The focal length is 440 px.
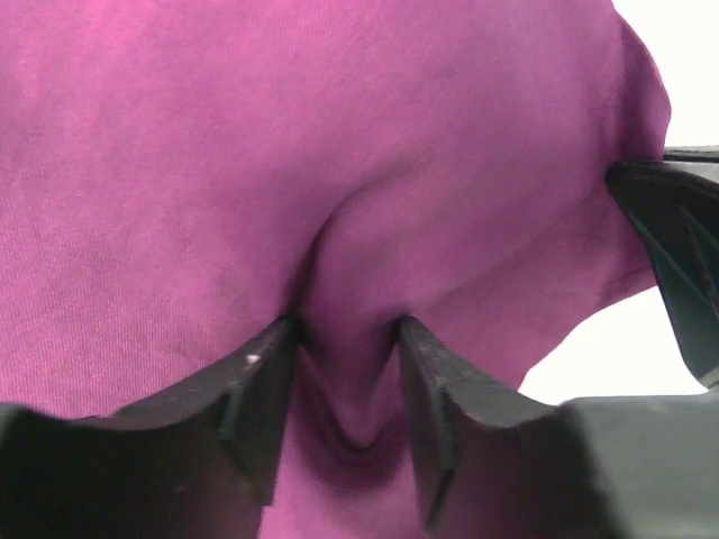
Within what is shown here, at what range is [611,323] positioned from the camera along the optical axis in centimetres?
19.0

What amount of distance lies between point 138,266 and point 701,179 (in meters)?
0.156

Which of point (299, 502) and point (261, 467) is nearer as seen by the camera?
point (261, 467)

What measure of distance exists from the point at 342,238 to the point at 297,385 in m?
0.052

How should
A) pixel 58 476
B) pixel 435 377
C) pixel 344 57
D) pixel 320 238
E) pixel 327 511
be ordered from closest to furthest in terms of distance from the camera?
1. pixel 58 476
2. pixel 435 377
3. pixel 344 57
4. pixel 320 238
5. pixel 327 511

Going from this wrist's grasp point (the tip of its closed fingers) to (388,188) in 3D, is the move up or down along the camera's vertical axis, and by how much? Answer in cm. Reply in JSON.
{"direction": "up", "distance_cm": 4.2}

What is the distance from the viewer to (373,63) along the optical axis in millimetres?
116

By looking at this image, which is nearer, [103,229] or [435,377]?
[435,377]

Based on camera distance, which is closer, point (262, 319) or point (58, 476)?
point (58, 476)

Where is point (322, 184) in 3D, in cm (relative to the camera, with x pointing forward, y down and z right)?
(12.4, -2.6, -1.1)

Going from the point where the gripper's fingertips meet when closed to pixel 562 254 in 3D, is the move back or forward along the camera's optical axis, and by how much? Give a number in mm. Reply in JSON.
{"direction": "forward", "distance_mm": 21}

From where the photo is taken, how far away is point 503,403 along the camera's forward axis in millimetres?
74

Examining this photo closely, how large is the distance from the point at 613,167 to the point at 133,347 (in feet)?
0.562

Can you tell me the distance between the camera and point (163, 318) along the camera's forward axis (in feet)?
0.408

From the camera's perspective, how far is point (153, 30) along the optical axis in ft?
0.338

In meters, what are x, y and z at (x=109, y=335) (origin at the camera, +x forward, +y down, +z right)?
(0.123, 0.017, -0.071)

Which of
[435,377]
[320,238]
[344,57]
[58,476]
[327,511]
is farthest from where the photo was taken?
[327,511]

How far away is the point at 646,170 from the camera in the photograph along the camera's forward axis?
14.1 cm

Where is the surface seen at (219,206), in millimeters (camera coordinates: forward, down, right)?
(120, -19, -39)

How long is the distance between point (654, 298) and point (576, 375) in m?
0.047

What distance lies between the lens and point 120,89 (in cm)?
10.7

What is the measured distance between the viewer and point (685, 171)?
4.99 inches

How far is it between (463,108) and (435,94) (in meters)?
0.010

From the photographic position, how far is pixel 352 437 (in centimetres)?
15.8

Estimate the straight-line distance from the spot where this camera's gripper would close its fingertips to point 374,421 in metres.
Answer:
0.040

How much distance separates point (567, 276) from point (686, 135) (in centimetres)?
6.6

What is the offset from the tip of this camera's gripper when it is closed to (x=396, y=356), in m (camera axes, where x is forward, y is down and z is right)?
(0.007, 0.012, 0.018)
